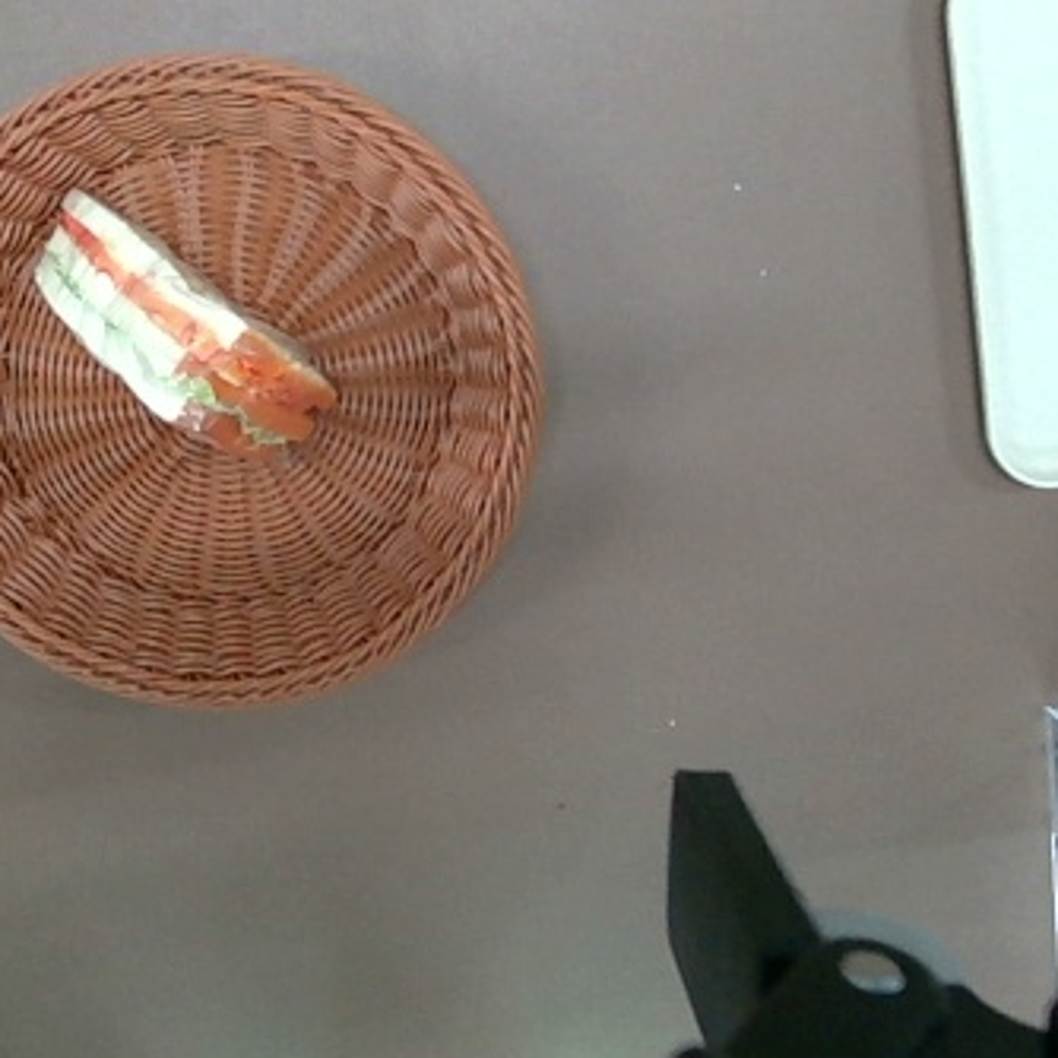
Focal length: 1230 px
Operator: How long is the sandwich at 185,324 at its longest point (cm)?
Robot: Roughly 14.6 centimetres
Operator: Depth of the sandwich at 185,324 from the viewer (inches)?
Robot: Roughly 18.6 inches
